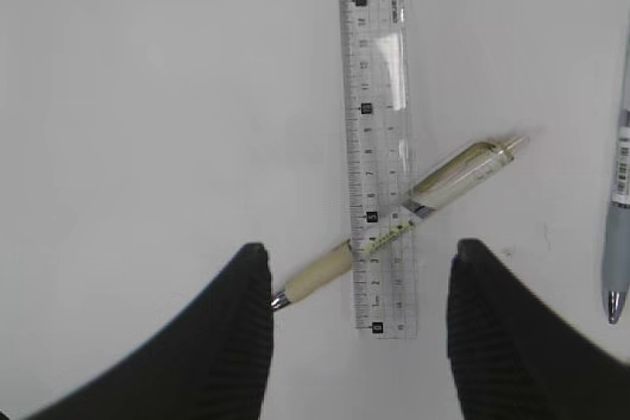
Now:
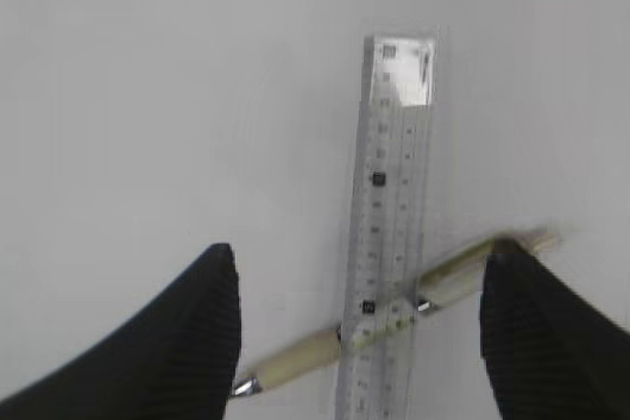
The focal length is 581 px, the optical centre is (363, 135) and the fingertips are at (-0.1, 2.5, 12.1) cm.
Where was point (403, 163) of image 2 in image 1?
[386, 91]
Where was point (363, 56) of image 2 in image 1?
[338, 7]
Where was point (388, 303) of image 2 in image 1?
[388, 212]
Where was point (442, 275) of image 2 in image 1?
[433, 182]
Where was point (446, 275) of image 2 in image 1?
[436, 182]
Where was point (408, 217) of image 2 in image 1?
[396, 136]
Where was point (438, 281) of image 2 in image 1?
[429, 188]
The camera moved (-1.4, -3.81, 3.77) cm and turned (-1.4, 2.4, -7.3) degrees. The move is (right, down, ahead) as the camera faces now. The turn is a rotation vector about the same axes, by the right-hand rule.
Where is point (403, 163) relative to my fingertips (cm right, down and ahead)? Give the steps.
Match in image 1: (386, 91)
Lens distortion: small
Without the rotation = (386, 91) rotated by (1.4, -2.4, 7.3) degrees = (368, 79)
Shift in y = 79 - 163 = -84 px
Pixels from centre = 79 - 135 = -56 px
Depth = (focal length * move down - pixels from centre * move ahead) / shift = (581 * (-3.81) - (-56) * 3.77) / (-84) = (-2213.61 - (-211.12)) / (-84) = -2002.49 / (-84) = 23.8 cm
Right of the camera = (x - centre x) * depth / focal length = (403 - 363) * 23.8 / 581 = 1.6 cm
Down from the camera = (y - centre y) * depth / focal length = (163 - 135) * 23.8 / 581 = 1.1 cm
Offset = (right, down, depth) - fingertips = (1.6, 1.1, 23.8) - (-0.1, 2.5, 12.1) = (1.7, -1.4, 11.7) cm
Would the fingertips close on that exact spot? no
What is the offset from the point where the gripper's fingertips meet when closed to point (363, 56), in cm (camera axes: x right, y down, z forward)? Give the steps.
Match in image 1: (338, 7)
Lens distortion: small
Without the rotation = (338, 7) rotated by (1.4, -2.4, 7.3) degrees = (331, -12)
Shift in y = -12 - 56 = -68 px
Pixels from centre = -12 - 135 = -147 px
Depth = (focal length * move down - pixels from centre * move ahead) / shift = (581 * (-3.81) - (-147) * 3.77) / (-68) = (-2213.61 - (-554.19)) / (-68) = -1659.42 / (-68) = 24.4 cm
Right of the camera = (x - centre x) * depth / focal length = (363 - 363) * 24.4 / 581 = 0.0 cm
Down from the camera = (y - centre y) * depth / focal length = (56 - 135) * 24.4 / 581 = -3.3 cm
Offset = (right, down, depth) - fingertips = (0.0, -3.3, 24.4) - (-0.1, 2.5, 12.1) = (0.1, -5.8, 12.3) cm
Would the fingertips close on that exact spot? no
